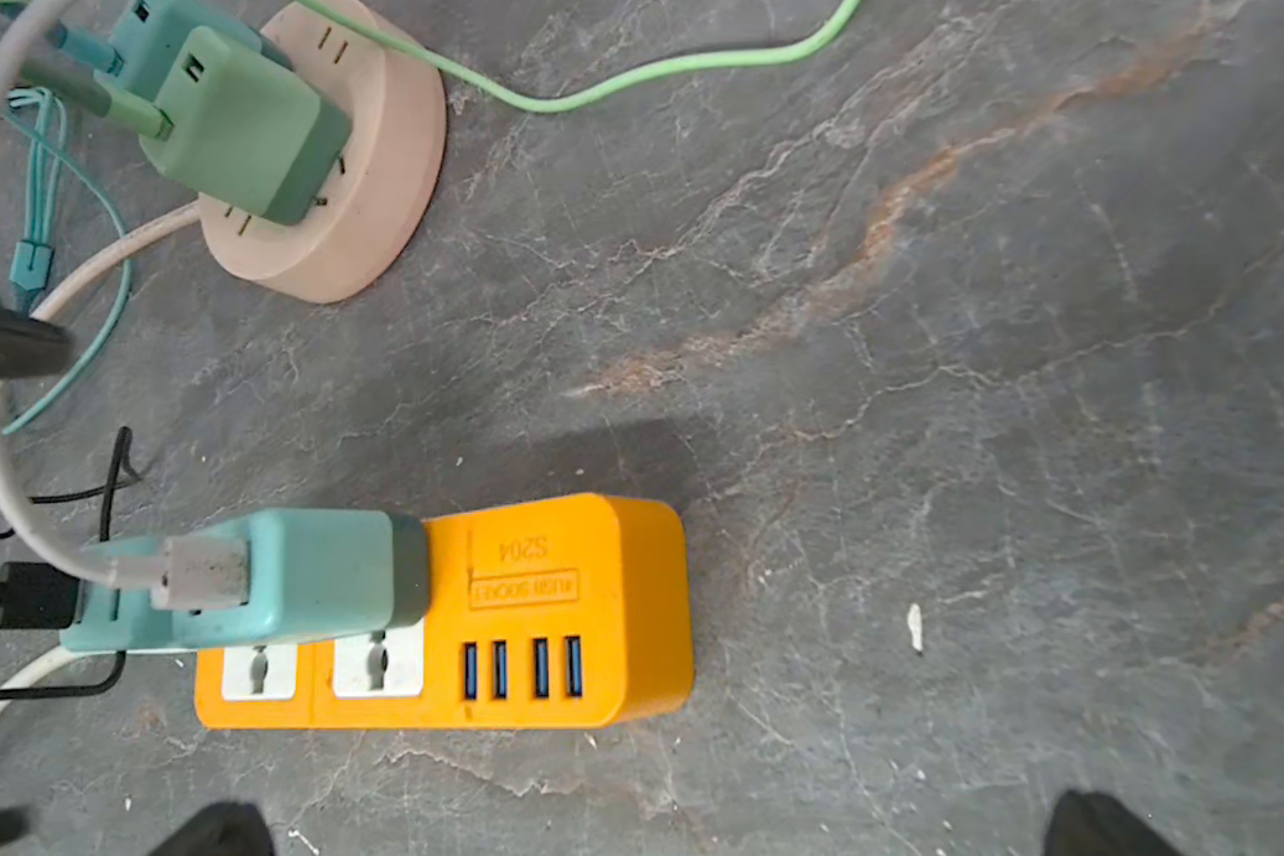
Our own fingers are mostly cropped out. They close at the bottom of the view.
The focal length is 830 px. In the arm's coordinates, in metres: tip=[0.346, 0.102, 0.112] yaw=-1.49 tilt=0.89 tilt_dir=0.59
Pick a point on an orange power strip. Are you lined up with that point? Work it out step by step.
Orange power strip: at (554, 633)
Going straight down, the gripper lands at: (892, 730)
Offset right in the picture ≈ -0.069 m
Offset up in the picture ≈ 0.020 m
Picture right, in the arm's axes = (cos(yaw), sin(yaw)) = (cos(-1.49), sin(-1.49)) = (0.081, -0.997)
Picture up, in the arm's axes = (-sin(yaw), cos(yaw)) = (0.997, 0.081)
Move = offset right · picture right + offset up · picture up = -0.069 · (0.081, -0.997) + 0.020 · (0.997, 0.081) = (0.014, 0.070) m
Goal = tip + move = (0.346, 0.102) + (0.014, 0.070) = (0.360, 0.172) m
Length of the move = √(0.014² + 0.070²) = 0.071 m
Lined up (within 0.02 m)? 0.071 ≥ 0.02, so no
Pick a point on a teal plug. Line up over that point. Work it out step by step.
Teal plug: at (339, 571)
Going straight down, the gripper lands at: (892, 730)
Offset right in the picture ≈ -0.110 m
Offset up in the picture ≈ 0.033 m
Picture right, in the arm's axes = (cos(yaw), sin(yaw)) = (cos(-1.49), sin(-1.49)) = (0.081, -0.997)
Picture up, in the arm's axes = (-sin(yaw), cos(yaw)) = (0.997, 0.081)
Move = offset right · picture right + offset up · picture up = -0.110 · (0.081, -0.997) + 0.033 · (0.997, 0.081) = (0.024, 0.112) m
Goal = tip + move = (0.346, 0.102) + (0.024, 0.112) = (0.370, 0.214) m
Length of the move = √(0.024² + 0.112²) = 0.115 m
Lined up before moving (within 0.02 m)? 0.115 ≥ 0.02, so no
